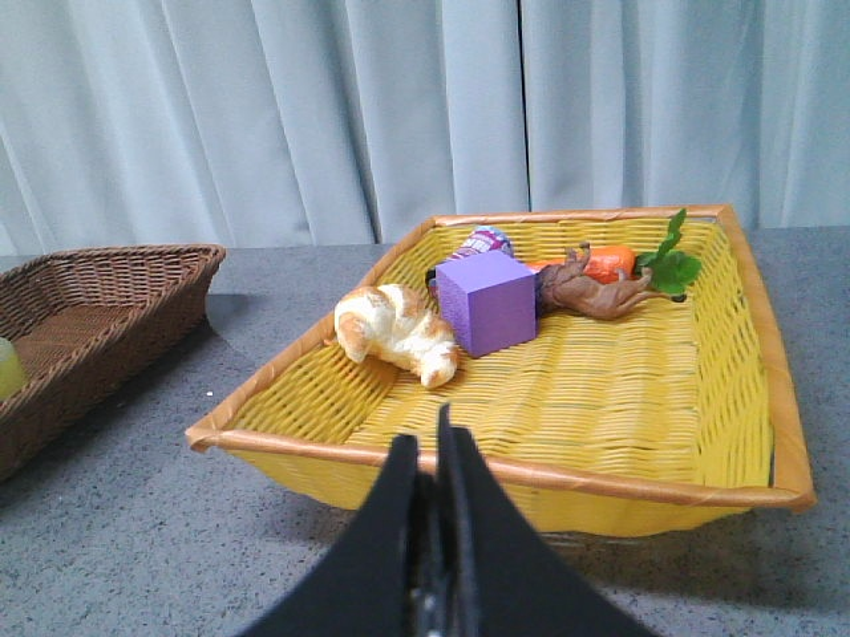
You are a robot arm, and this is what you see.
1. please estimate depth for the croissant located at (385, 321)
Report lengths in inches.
18.4 in, roughly.
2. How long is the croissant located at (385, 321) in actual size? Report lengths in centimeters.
Roughly 9.6 cm.
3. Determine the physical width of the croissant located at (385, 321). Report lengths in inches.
Just about 2.2 in.
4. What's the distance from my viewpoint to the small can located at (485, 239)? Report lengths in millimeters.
584 mm from the camera.
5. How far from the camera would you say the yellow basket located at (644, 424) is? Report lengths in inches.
Roughly 16.0 in.
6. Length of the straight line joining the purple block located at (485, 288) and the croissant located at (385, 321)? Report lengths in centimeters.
It's about 8.1 cm.
